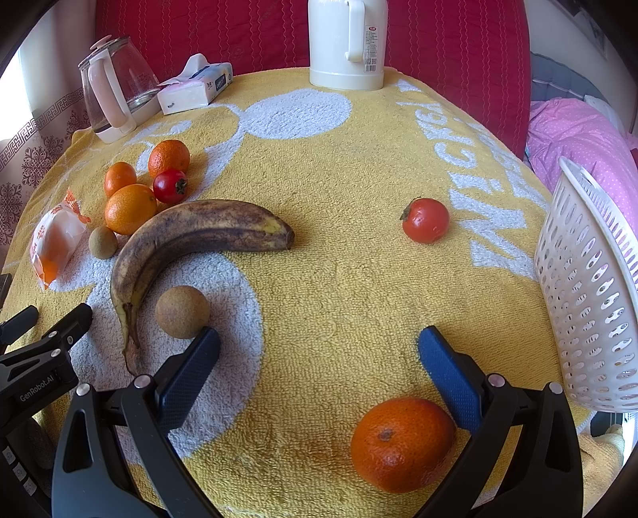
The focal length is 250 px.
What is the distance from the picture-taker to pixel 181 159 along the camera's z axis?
0.561 feet

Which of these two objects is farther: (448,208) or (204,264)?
(448,208)

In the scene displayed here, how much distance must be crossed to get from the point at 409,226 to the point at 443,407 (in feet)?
0.318

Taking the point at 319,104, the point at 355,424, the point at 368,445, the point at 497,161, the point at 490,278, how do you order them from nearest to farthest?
the point at 368,445 < the point at 355,424 < the point at 490,278 < the point at 497,161 < the point at 319,104

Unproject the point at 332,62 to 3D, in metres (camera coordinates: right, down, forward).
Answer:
(0.024, -0.291, 0.271)

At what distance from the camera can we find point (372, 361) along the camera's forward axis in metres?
0.102

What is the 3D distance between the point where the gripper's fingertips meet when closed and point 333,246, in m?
0.047

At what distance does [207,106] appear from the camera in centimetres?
28.9

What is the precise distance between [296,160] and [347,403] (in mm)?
174

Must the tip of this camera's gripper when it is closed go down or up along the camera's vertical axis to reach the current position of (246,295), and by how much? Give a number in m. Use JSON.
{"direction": "up", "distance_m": 0.019}

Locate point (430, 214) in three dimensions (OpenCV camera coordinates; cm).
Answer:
(6.3, -2.6, 12.4)

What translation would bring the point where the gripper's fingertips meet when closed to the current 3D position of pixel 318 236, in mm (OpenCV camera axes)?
(1, -51, 14)

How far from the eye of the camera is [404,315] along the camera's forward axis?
0.113 meters

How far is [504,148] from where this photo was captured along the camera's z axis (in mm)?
235

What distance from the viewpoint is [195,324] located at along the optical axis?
0.100 meters

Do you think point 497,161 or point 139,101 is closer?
point 497,161

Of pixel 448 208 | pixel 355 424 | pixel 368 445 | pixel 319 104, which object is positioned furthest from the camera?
pixel 319 104

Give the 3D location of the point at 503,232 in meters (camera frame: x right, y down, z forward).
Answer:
(0.139, -0.021, 0.141)

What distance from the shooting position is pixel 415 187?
167 millimetres

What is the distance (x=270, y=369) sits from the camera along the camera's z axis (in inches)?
3.99

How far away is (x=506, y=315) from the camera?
10.7 cm

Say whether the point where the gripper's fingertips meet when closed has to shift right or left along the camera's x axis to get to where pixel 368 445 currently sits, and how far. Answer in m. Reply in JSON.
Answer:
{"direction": "right", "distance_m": 0.017}

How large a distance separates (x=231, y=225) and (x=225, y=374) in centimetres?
7.5

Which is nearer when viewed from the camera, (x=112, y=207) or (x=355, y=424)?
(x=355, y=424)

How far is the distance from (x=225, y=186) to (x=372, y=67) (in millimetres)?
299

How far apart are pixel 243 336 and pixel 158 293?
6.2 cm

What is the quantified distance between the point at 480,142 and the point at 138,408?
0.345 metres
